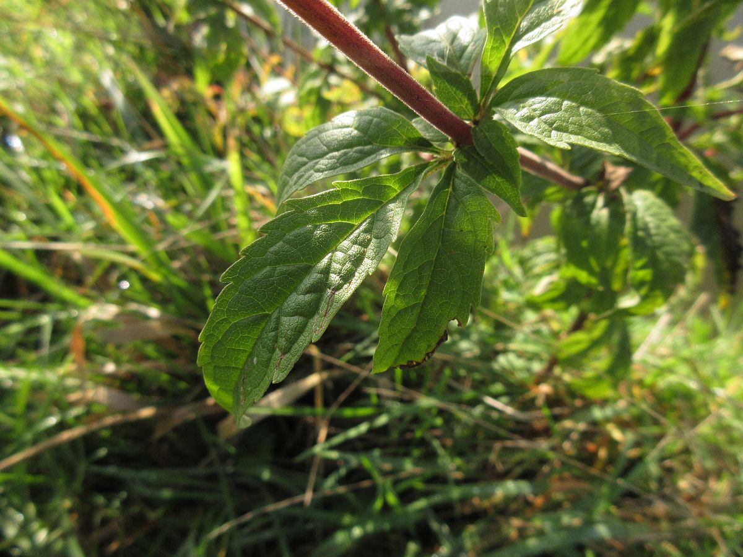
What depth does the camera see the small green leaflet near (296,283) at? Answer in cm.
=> 15.6
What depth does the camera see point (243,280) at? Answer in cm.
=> 15.4
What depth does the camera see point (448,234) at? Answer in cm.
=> 16.1
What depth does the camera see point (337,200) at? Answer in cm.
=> 15.8
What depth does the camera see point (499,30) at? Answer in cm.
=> 16.1
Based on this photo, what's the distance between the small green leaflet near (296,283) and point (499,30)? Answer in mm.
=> 82
